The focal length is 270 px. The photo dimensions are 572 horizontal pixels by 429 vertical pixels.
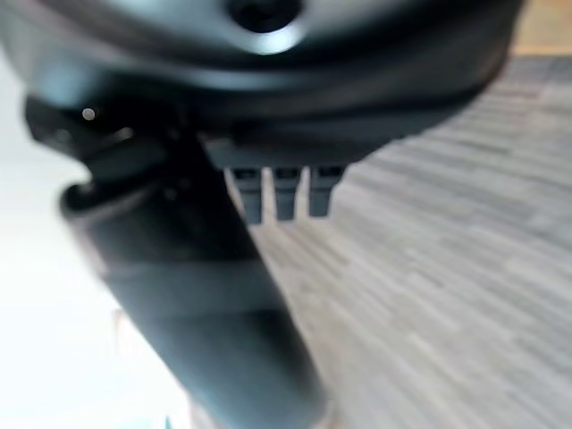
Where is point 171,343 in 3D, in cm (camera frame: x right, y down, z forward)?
(-2.7, 2.8, 6.3)

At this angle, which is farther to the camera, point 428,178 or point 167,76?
point 428,178

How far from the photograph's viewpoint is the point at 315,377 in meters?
0.084

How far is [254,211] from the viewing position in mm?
159

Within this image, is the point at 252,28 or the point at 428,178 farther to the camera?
the point at 428,178

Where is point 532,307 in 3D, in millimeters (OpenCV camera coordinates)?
(491, 168, 533)

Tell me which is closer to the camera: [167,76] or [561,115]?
[167,76]

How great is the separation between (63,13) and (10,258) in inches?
75.50

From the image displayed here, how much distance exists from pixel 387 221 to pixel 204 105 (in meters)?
0.870

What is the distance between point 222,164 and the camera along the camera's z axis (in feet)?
0.284

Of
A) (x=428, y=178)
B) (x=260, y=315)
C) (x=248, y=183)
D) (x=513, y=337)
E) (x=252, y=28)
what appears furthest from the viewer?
(x=428, y=178)

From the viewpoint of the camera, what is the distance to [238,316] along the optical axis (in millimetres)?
64

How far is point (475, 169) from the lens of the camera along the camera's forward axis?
2.190 ft

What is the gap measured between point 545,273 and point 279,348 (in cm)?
68.9

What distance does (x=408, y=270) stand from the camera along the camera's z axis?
0.771m

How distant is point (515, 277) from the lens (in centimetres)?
56.7

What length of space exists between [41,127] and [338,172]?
127mm

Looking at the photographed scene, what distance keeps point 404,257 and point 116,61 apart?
2.775ft

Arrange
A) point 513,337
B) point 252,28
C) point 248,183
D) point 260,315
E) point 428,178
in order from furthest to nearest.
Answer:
point 428,178, point 513,337, point 248,183, point 260,315, point 252,28

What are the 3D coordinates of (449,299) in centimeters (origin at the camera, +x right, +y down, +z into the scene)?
(40.7, 19.0, 67.1)

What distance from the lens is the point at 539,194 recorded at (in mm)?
558

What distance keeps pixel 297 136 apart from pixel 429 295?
784 mm

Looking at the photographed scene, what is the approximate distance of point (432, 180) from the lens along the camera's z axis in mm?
757
